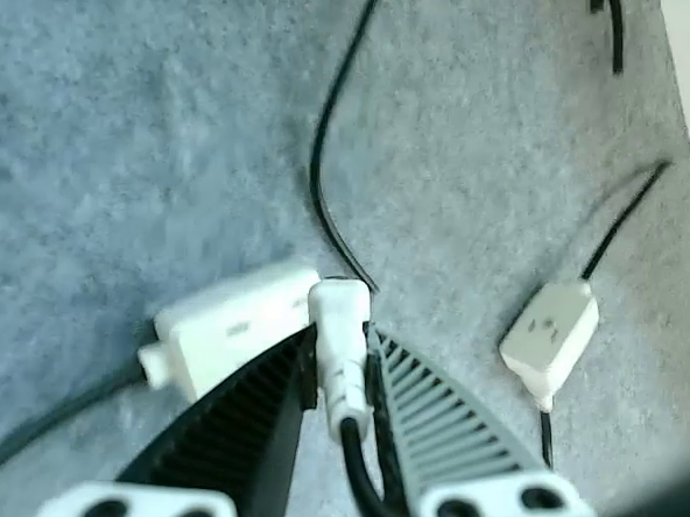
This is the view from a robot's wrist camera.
(1) Tell me the distance from the camera to the white two-prong plug at pixel 338,314. Answer in centimetres. A rough figure will do. Don't use digits.
Solution: Twelve centimetres.
(2) The white two-prong plug at pixel 338,314 is how far from pixel 527,167? Answer in centimetres. A rough figure will do. Don't use digits.
Solution: Seventeen centimetres.
(3) Could you check which is nearer to the camera, the white outlet socket block at pixel 233,324 or pixel 529,73?
Solution: The white outlet socket block at pixel 233,324.
